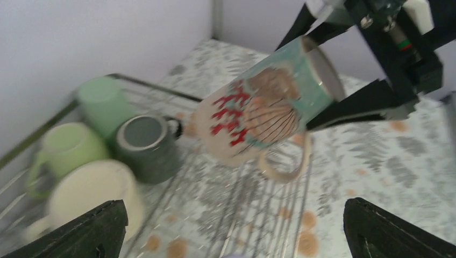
**Question:** If the dark grey-green mug slid a bit leftward in the camera's view, would the room between it and the gripper become larger or smaller?
(a) larger
(b) smaller
**Answer:** a

**Question:** Cropping away the half of the image without the dark grey-green mug, which half would be kept, left or right?
(a) left
(b) right
**Answer:** a

**Question:** In a depth image where larger numbers mean farther from the camera, which would have the larger value, the dark grey-green mug or the cup?
(a) the dark grey-green mug
(b) the cup
**Answer:** a

**Question:** If they were exactly equal in size, which would fill more of the frame: the cup or the dark grey-green mug?
(a) the dark grey-green mug
(b) the cup
**Answer:** b

